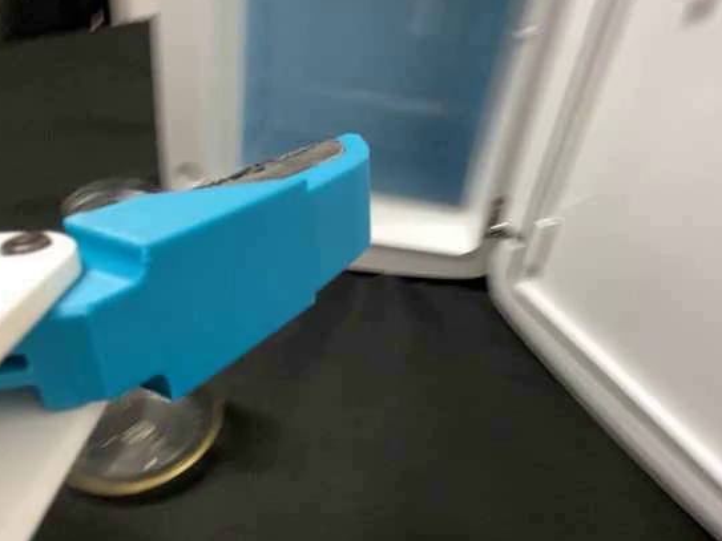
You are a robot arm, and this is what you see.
more distant: the surface at (418, 331) or the flask @ (138, 448): surface at (418, 331)
depth difference (the surface at (576, 350) farther than the surface at (67, 512)) (mm): 87
the surface at (721, 266) camera distance (mm): 269
shallower of the surface at (142, 168) and the surface at (128, 440): surface at (128, 440)
